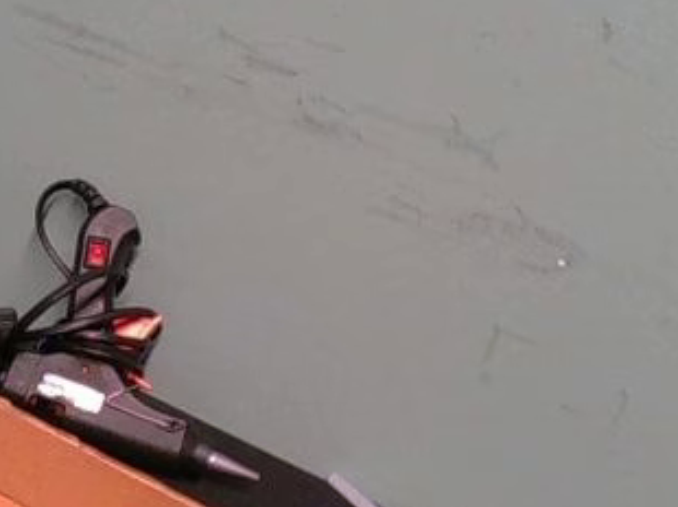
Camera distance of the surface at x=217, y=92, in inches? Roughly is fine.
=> 15 inches
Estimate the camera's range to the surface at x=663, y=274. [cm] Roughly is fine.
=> 37 centimetres
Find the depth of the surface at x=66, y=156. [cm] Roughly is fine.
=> 41 centimetres
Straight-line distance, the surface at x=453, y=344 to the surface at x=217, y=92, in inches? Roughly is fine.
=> 6 inches
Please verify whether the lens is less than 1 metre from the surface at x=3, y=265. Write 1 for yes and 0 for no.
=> 1
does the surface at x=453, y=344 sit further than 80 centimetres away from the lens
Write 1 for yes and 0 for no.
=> 0
